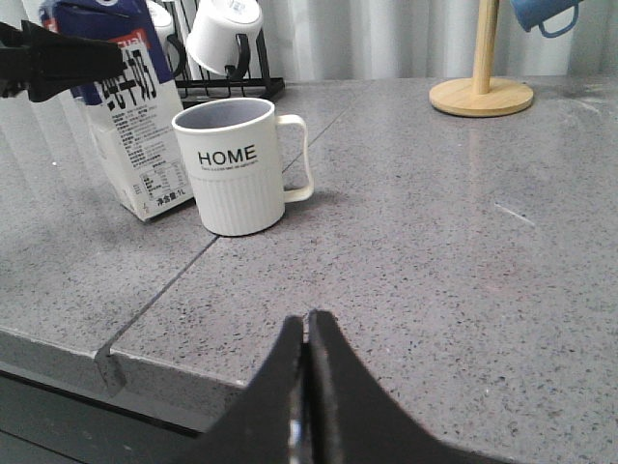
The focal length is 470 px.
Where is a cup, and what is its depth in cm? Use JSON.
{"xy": [228, 142], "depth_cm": 35.2}
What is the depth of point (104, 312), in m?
0.331
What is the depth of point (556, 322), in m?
0.276
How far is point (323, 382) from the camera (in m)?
0.084
